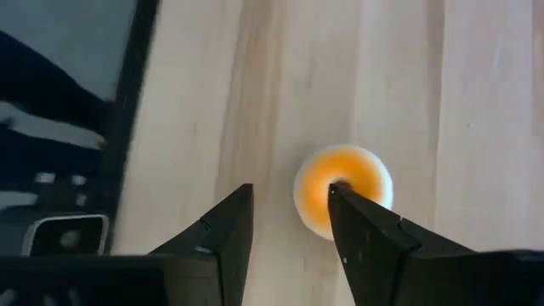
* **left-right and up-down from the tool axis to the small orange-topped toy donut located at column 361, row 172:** 3.1 centimetres to the right, 0.3 centimetres up
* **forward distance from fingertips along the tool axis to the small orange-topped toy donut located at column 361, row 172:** 1.9 centimetres
